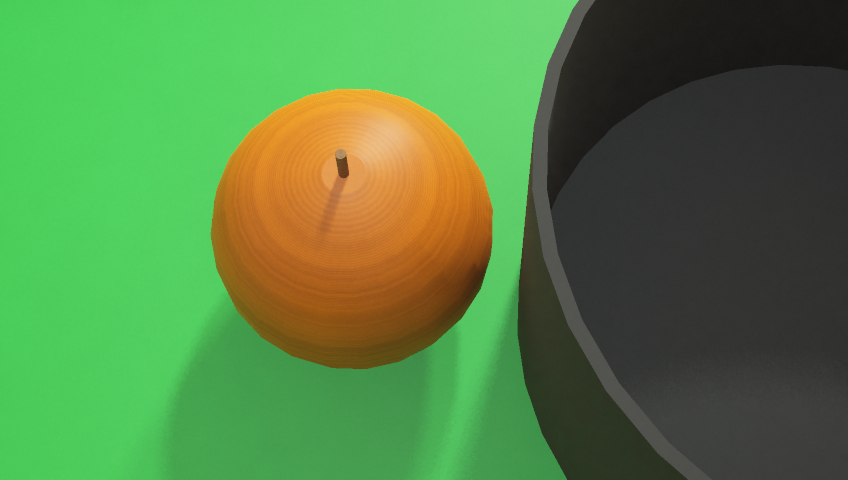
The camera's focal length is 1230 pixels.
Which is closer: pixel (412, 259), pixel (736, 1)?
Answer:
Depth-wise, of pixel (412, 259) and pixel (736, 1), the nearer is pixel (412, 259).
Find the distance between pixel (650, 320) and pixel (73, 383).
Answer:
The distance separating pixel (650, 320) and pixel (73, 383) is roughly 6.2 inches.
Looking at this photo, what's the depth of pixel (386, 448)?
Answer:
Along the camera's viewing axis, pixel (386, 448) is 12.8 inches out.
